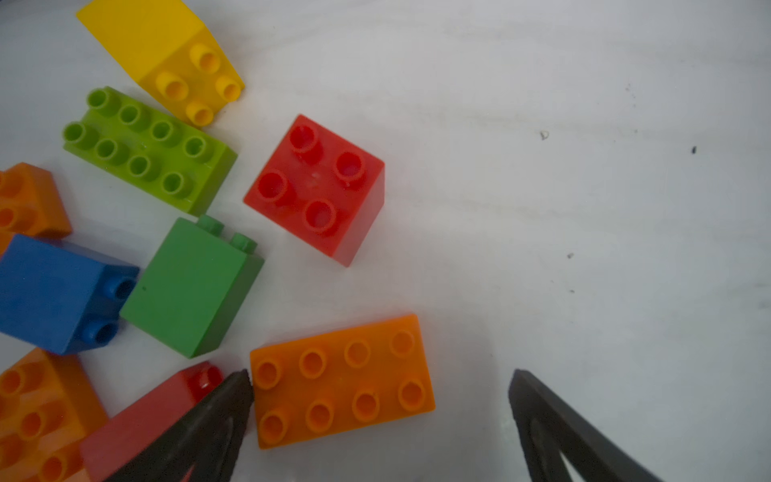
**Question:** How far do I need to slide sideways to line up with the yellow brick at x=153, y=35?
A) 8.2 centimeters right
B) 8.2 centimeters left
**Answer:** B)

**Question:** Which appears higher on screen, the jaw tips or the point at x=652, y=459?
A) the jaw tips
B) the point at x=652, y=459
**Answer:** A)

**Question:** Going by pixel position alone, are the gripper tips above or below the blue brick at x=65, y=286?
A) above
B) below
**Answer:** B)

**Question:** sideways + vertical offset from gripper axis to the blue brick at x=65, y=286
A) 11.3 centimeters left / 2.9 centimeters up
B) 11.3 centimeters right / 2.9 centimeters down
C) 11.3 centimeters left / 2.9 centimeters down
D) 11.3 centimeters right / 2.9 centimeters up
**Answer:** A)

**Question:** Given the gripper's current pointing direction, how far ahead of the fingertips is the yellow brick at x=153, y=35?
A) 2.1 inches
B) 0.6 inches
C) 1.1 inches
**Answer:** A)

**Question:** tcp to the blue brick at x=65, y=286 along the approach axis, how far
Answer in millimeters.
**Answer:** 16 millimeters

